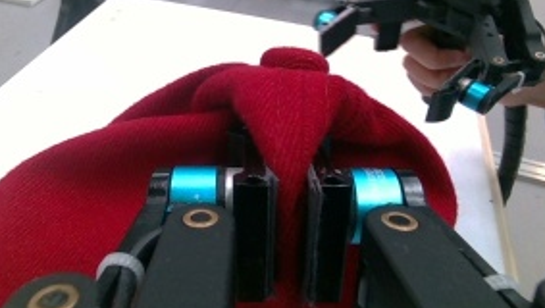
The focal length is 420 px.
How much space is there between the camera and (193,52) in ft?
1.902

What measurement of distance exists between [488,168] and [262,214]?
0.455 m

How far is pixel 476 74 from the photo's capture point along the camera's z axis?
25.0 centimetres

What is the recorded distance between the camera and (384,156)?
0.386 ft

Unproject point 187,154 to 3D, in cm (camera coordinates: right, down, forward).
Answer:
(-2.4, 0.0, 11.7)

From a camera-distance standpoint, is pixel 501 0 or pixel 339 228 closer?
pixel 339 228

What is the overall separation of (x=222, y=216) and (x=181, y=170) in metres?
0.020

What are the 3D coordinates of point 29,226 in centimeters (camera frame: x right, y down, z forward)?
(-7.0, 2.1, 11.6)

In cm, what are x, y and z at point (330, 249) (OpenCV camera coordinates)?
(1.1, 1.9, 8.6)

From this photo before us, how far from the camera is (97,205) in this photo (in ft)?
0.398

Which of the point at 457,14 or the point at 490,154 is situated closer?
the point at 457,14

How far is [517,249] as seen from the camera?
1.217m

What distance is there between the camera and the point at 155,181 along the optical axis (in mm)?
85

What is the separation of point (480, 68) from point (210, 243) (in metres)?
0.236

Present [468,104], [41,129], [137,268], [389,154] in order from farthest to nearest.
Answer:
[41,129]
[468,104]
[389,154]
[137,268]

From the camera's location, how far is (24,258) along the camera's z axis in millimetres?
113

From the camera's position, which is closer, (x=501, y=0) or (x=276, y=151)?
(x=276, y=151)

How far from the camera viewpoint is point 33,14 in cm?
172.9

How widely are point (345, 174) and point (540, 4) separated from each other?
2.971 m

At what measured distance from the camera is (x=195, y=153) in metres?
0.117

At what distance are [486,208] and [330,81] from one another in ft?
1.275

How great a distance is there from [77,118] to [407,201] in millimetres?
446

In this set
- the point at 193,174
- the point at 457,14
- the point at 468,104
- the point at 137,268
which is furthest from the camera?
the point at 457,14
